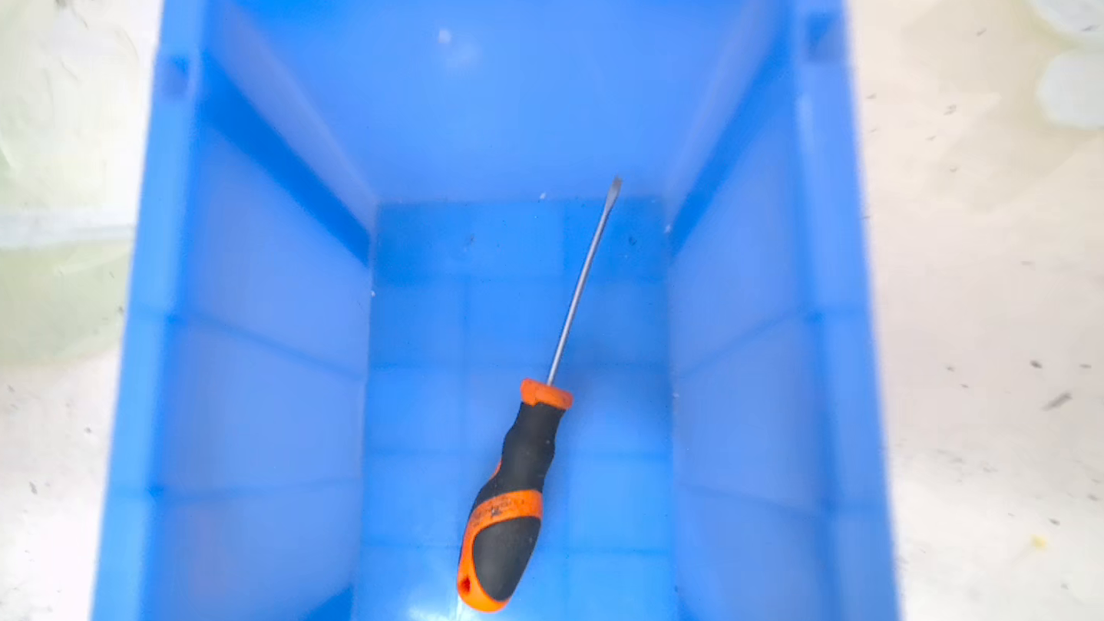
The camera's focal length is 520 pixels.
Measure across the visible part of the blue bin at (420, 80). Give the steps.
Actual size ≈ 14.9 cm
Edge pixels: (125, 343), (871, 343)
Apparent size = 871 - 125 = 746 px
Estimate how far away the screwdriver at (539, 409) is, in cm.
18.7
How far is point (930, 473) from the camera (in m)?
0.192
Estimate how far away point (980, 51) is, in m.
0.213
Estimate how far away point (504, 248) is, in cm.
21.4
